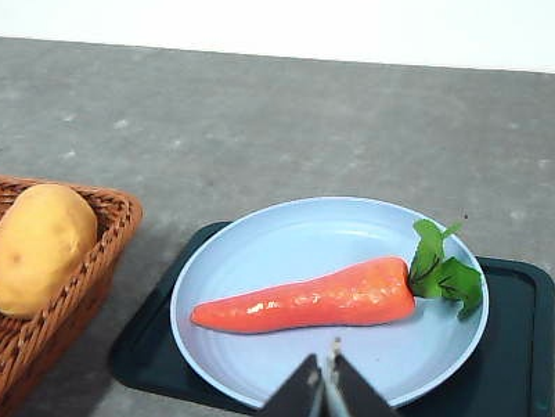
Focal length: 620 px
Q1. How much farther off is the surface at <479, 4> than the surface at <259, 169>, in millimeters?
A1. around 94 millimeters

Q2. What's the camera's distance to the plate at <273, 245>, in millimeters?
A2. around 451 millimeters

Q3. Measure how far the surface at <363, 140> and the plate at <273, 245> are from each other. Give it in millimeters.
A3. around 199 millimeters

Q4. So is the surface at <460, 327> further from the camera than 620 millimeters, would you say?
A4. no

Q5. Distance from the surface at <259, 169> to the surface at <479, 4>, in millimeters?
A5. around 311 millimeters

